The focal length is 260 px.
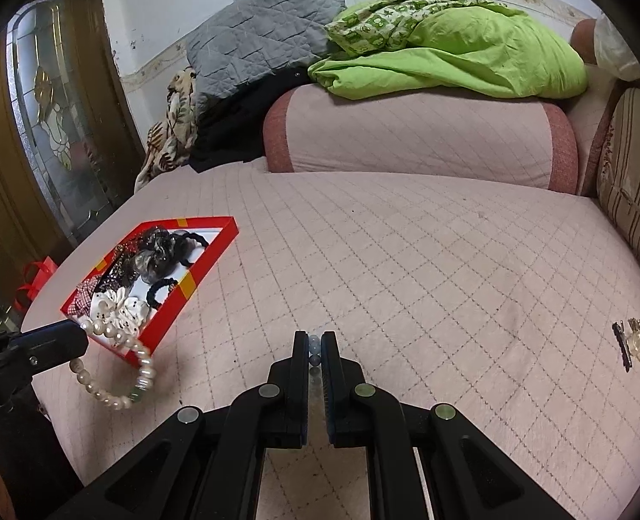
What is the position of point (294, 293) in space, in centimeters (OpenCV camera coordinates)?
(-2.8, 3.6, 28.6)

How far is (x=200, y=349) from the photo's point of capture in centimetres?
24.1

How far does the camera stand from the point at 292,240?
362 millimetres

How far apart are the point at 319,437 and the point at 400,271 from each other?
19.4cm

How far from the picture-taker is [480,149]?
428 mm

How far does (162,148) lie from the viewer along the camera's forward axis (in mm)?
746

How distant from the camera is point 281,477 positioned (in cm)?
13.8

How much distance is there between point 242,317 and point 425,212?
290mm

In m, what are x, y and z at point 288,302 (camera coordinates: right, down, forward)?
(-0.034, 0.045, 0.277)

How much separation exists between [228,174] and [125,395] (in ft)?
1.900

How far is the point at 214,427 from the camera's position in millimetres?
61

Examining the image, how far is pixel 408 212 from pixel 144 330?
378mm

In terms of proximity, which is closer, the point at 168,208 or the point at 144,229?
the point at 144,229

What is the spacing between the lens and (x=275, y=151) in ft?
2.006

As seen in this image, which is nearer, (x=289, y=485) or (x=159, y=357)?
(x=289, y=485)

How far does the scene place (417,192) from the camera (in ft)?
1.372

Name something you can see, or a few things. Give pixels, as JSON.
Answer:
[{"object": "pearl bracelet", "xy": [114, 371]}]

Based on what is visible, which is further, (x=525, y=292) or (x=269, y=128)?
(x=269, y=128)
